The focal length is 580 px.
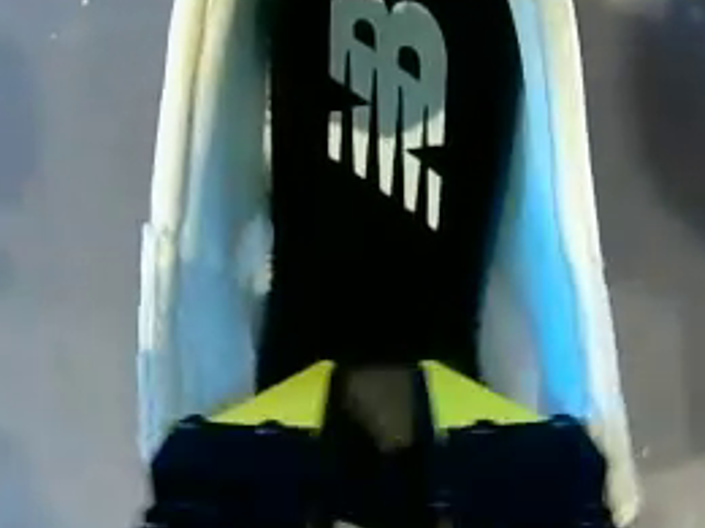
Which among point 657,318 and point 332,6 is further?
point 657,318

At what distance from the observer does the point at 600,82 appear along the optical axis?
16.1 centimetres

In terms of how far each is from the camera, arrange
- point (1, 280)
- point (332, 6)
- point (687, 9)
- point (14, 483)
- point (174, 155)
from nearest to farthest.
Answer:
point (174, 155) → point (332, 6) → point (687, 9) → point (1, 280) → point (14, 483)

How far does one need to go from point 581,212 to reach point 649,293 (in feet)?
0.382

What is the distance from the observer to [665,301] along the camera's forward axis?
182 mm

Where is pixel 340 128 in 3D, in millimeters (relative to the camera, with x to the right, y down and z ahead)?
(-3, -32, 133)

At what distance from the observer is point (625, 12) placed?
0.500ft

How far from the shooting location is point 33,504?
25.9cm

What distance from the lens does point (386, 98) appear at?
129 mm

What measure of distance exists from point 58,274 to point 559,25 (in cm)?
20.1

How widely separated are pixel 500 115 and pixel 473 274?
40mm

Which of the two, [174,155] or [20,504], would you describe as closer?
[174,155]

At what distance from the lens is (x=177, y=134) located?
9.9 cm

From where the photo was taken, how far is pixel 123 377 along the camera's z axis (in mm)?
218

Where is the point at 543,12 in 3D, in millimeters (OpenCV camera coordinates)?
(30, -38, 79)

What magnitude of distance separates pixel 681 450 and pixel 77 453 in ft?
0.860

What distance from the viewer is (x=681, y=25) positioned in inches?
5.95

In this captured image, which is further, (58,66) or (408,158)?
(58,66)

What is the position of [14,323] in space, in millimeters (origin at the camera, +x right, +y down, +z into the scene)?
(-146, 33, 219)

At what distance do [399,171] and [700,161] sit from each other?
10.9cm

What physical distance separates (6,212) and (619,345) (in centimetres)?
23.9

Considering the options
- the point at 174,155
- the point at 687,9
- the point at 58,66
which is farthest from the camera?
the point at 58,66

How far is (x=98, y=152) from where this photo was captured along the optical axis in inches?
7.42
